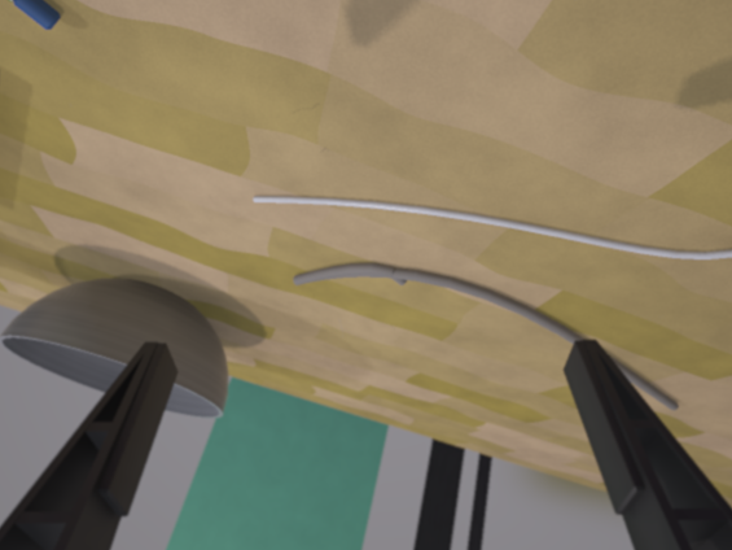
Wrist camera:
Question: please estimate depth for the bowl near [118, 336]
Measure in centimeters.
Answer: 34

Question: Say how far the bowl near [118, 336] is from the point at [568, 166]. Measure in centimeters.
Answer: 30

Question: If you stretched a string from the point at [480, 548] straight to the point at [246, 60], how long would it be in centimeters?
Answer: 263

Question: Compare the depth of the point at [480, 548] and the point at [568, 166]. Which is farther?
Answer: point at [480, 548]

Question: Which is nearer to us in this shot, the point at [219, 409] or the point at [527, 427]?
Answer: point at [219, 409]

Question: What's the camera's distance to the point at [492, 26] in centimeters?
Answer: 15

